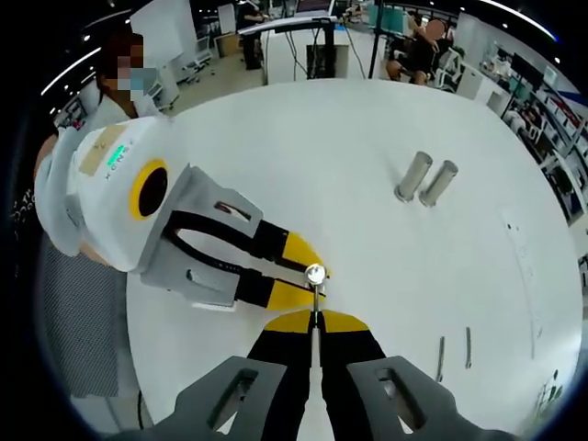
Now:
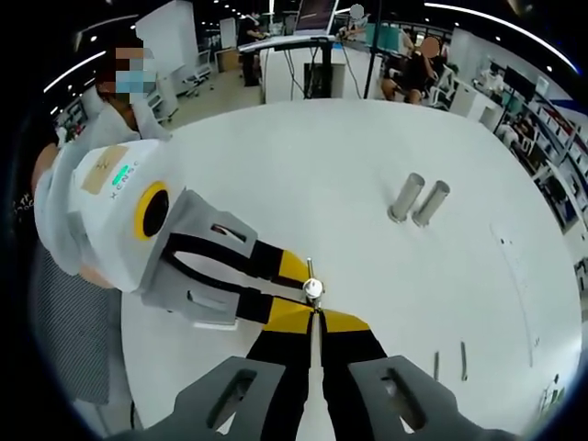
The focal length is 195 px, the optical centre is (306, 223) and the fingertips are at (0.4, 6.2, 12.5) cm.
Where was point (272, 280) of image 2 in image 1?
[275, 261]
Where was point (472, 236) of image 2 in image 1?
[479, 219]
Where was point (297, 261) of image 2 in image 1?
[301, 243]
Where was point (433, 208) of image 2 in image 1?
[440, 188]
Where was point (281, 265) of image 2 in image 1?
[285, 246]
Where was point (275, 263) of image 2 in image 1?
[279, 244]
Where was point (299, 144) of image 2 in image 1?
[303, 123]
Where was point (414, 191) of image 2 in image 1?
[421, 170]
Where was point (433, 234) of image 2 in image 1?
[439, 215]
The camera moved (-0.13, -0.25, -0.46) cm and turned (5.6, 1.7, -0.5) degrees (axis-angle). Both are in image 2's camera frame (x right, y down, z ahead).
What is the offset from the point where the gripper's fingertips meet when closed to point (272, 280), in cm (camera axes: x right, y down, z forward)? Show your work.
Same point in image 1: (275, 261)
Lens distortion: small
Corrected for the turn = (275, 261) rotated by (-5.6, -1.7, 0.5) degrees = (268, 281)
Disparity in x = 268 - 272 = -4 px, too small to triangulate
Estimated depth ≈ 13.8 cm
Right of the camera ≈ -2.6 cm
Down from the camera ≈ 4.2 cm
From the fingertips = (right, down, depth) - fingertips = (-2.6, 4.2, 13.8) - (0.4, 6.2, 12.5) = (-3.0, -2.0, 1.3) cm
Between the fingers? no
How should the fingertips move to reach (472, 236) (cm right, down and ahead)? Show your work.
Same point in image 1: (479, 219)
Lens distortion: too large to triangulate
Estimated depth ≈ 21.1 cm
Right of the camera ≈ 24.7 cm
Down from the camera ≈ 1.9 cm
From the fingertips = (right, down, depth) - fingertips = (24.7, 1.9, 21.1) - (0.4, 6.2, 12.5) = (24.3, -4.3, 8.6) cm
Between the fingers? no
